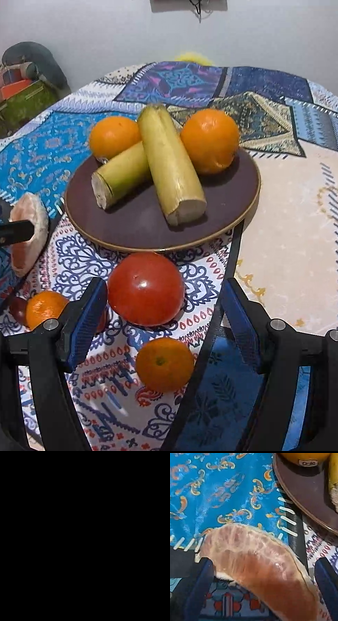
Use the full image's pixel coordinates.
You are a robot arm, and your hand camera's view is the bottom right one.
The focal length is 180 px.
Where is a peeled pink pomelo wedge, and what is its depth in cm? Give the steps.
Position in the image: (264, 574)
Endpoints: (251, 592), (285, 544)
Span in pixels = sqrt((285 - 251)^2 + (592 - 544)^2) = 59 px
True span: about 4.3 cm
Distance = focal length * true span / span in pixels = 180 * 4.3 / 59 = 13.1 cm
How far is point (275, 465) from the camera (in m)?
0.174
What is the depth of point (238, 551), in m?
0.126
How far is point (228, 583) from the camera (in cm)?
13.2
